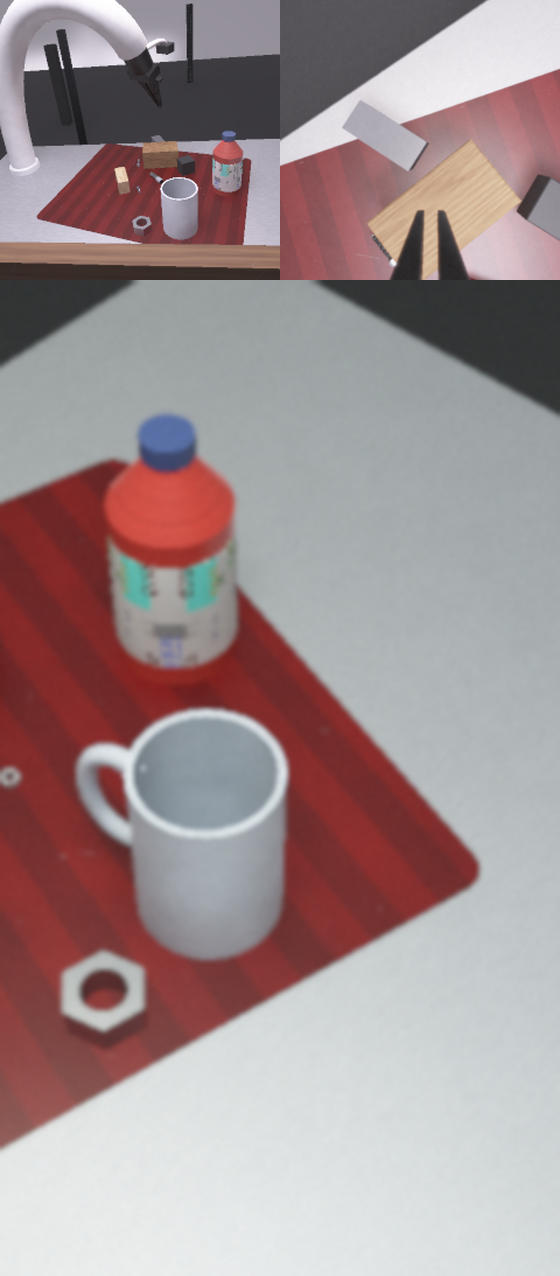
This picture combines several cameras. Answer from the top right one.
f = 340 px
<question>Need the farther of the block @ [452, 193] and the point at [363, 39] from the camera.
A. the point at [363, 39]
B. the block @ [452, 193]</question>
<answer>A. the point at [363, 39]</answer>
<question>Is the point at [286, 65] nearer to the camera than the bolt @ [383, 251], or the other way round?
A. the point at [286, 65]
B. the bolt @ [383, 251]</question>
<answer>B. the bolt @ [383, 251]</answer>
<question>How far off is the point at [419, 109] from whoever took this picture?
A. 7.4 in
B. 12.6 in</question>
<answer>B. 12.6 in</answer>
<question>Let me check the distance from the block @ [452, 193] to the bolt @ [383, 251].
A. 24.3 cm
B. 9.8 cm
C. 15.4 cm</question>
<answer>B. 9.8 cm</answer>
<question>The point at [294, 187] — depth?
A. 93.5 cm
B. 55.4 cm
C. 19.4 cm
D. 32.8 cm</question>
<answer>D. 32.8 cm</answer>
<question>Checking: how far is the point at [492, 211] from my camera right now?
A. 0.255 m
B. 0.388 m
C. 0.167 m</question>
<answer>A. 0.255 m</answer>
